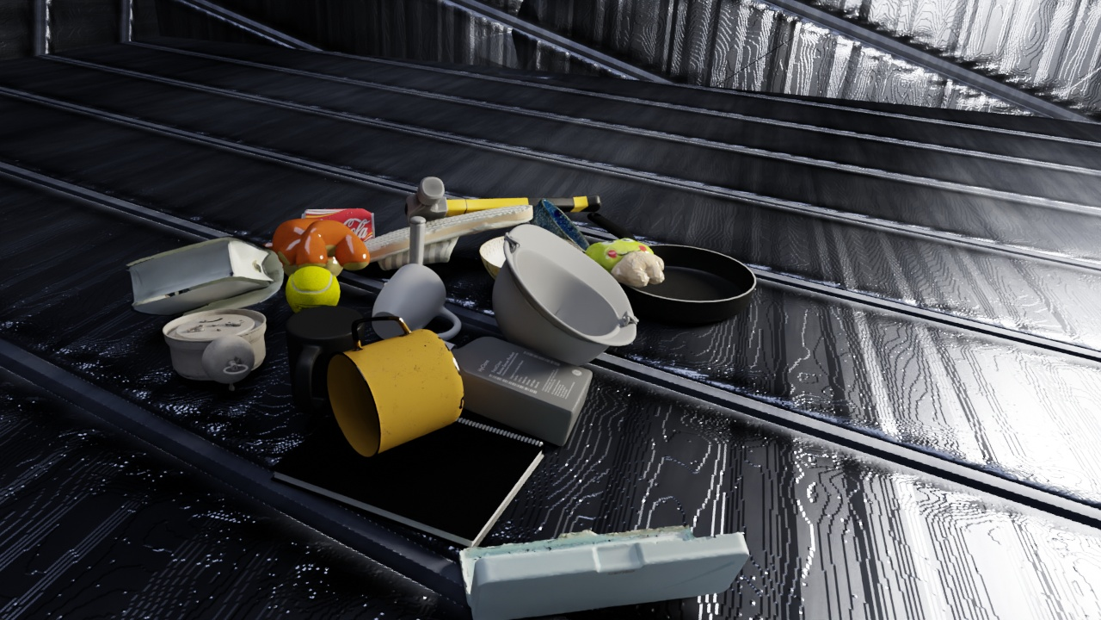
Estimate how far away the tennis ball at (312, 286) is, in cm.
99.1
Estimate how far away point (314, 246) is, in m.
1.035
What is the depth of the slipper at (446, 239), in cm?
115.4
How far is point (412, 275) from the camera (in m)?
1.013
